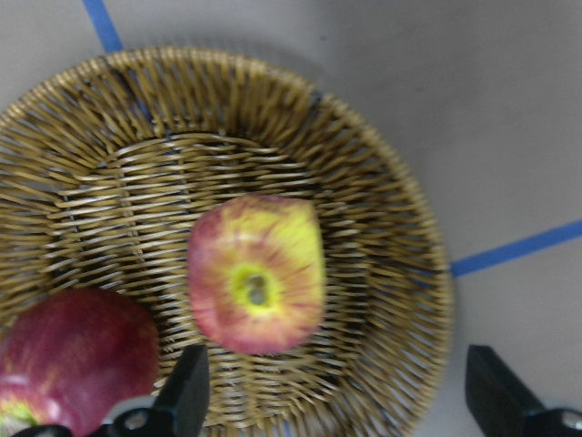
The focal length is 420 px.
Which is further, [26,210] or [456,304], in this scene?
[456,304]

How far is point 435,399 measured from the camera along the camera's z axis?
0.248 meters

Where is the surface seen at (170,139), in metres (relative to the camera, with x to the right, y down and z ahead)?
(-0.061, -0.038, 0.205)

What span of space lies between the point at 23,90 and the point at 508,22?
0.790ft

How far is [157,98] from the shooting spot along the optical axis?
18.7cm

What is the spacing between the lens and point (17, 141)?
18.6 centimetres

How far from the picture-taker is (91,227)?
0.704ft

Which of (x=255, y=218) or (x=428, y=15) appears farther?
(x=428, y=15)

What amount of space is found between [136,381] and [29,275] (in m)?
0.081

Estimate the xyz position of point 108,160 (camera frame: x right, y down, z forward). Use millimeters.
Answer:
(-91, -28, 205)

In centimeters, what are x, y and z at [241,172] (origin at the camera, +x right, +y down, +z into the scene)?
(-2.7, -2.2, 20.9)

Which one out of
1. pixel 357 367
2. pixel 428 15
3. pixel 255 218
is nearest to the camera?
pixel 255 218

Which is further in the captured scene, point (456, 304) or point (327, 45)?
point (456, 304)

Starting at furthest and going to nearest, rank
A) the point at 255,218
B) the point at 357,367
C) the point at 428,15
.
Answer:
the point at 357,367, the point at 428,15, the point at 255,218

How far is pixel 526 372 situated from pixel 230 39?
245 mm

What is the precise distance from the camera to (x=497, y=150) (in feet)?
0.705

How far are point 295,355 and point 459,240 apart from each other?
110 mm

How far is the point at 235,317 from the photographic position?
0.535ft

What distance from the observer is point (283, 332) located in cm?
16.4

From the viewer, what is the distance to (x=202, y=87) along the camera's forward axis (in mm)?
184

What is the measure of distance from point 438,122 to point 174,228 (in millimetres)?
144

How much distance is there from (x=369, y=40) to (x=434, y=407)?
208 mm

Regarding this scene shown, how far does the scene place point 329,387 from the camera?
23.7cm
